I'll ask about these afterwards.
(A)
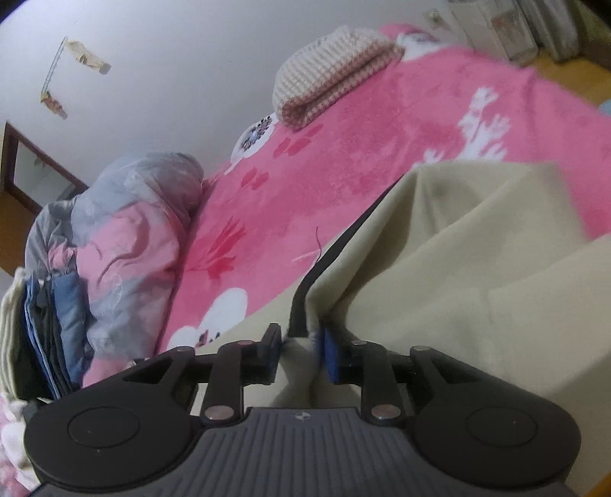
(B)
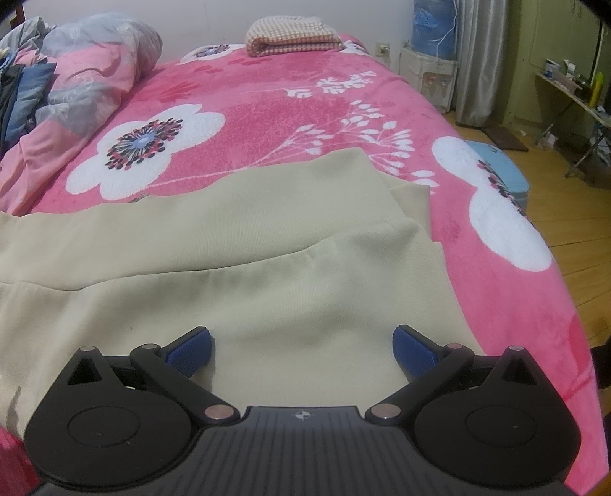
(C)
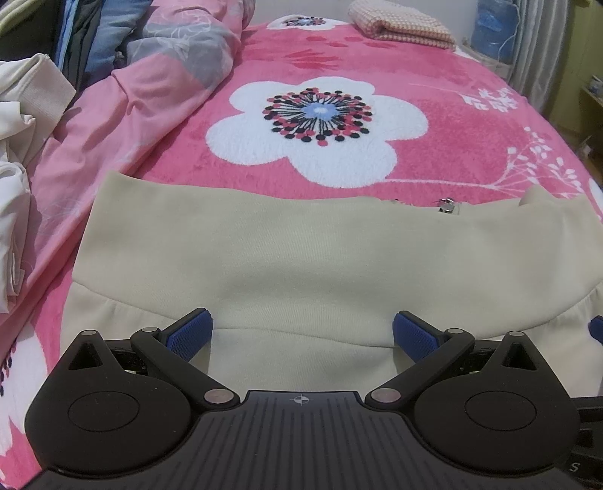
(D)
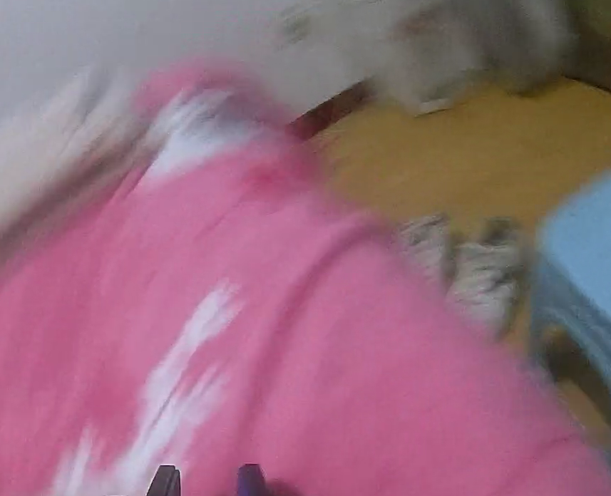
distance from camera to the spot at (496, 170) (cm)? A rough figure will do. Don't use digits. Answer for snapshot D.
one hundred eight centimetres
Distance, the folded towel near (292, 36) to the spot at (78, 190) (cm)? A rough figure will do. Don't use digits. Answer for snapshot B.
fifty-nine centimetres
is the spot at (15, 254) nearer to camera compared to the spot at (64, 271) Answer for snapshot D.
no
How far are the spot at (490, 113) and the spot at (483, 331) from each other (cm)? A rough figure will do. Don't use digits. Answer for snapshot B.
one hundred sixty-five centimetres
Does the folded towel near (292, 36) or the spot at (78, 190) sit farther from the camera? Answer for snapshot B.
the folded towel near (292, 36)
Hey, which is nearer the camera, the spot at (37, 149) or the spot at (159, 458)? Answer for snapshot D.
the spot at (159, 458)
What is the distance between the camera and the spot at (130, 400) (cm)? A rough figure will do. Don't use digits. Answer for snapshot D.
twenty-two centimetres
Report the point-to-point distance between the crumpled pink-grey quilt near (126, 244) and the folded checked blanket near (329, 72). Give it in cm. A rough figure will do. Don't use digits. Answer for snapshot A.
forty-six centimetres
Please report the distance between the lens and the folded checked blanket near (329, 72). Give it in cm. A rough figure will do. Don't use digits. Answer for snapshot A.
thirty-eight centimetres
